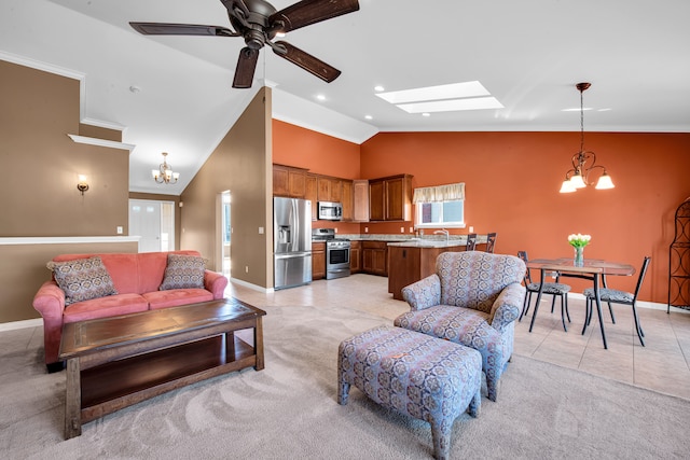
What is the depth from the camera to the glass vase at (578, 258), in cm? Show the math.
Edges: (578, 246), (578, 266)
True span across the line of sight ≈ 23.6 cm
Span in the image = 266 − 246 = 20 px
Focal length ≈ 300 px
Distance = focal length × true span ÷ span in the image = 300 × 23.6 ÷ 20 = 354.0 cm
